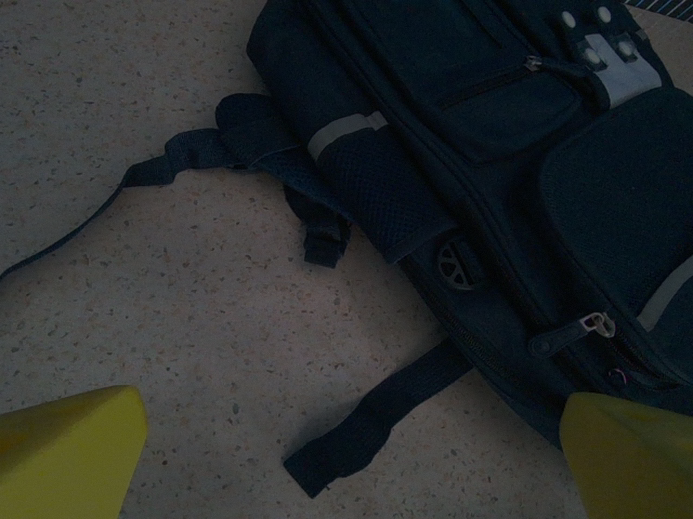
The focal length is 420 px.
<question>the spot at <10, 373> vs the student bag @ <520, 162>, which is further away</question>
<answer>The student bag @ <520, 162>.</answer>
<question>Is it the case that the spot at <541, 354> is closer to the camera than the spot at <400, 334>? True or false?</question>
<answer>True.</answer>
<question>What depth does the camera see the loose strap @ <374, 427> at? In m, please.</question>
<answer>Approximately 0.234 meters.</answer>
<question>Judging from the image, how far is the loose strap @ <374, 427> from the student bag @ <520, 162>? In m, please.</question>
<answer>Approximately 0.176 meters.</answer>
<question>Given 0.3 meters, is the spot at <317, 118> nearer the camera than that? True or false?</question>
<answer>True.</answer>
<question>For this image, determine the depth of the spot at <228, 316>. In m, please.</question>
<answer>Approximately 0.240 meters.</answer>
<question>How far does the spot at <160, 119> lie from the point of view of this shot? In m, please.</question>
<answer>Approximately 0.261 meters.</answer>
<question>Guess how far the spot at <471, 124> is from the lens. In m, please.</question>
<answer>Approximately 0.241 meters.</answer>
